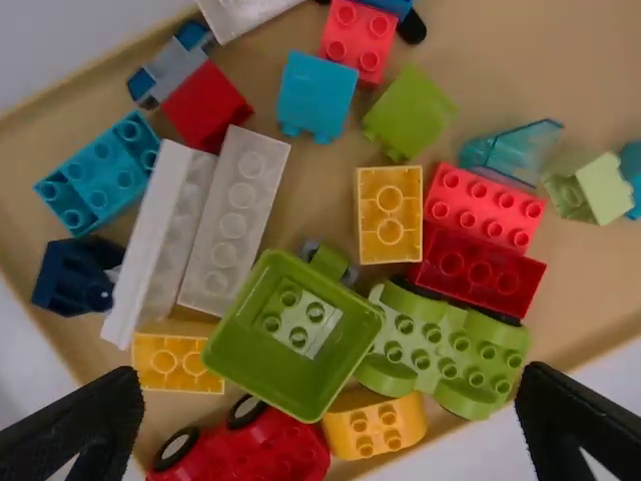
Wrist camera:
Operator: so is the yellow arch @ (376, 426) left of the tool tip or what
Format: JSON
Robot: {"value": false}
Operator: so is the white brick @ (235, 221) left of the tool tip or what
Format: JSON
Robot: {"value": true}
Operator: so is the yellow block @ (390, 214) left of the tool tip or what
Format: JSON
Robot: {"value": false}
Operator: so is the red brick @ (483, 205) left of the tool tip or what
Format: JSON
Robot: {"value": false}
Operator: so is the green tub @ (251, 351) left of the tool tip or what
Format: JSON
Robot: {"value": true}
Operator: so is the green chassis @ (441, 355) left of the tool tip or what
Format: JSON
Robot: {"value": false}
